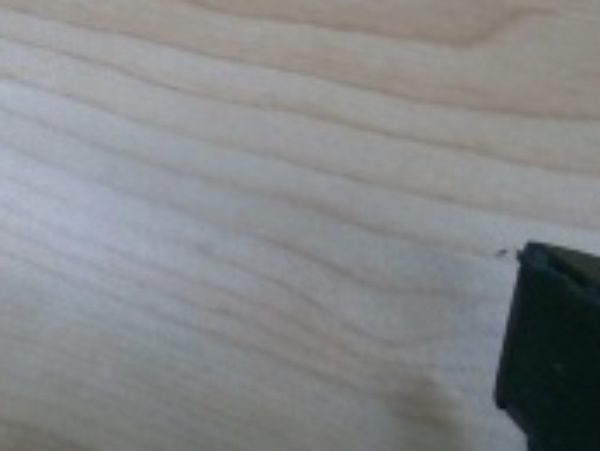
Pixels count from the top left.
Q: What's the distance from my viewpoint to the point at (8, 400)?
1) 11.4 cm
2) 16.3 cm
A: 1
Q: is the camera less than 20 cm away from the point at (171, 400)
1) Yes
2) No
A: 1
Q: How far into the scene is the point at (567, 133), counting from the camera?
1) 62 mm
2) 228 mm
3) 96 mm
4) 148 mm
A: 4
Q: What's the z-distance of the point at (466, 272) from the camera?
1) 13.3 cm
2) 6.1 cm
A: 1
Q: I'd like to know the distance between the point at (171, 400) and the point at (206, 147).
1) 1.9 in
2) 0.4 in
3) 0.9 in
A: 1
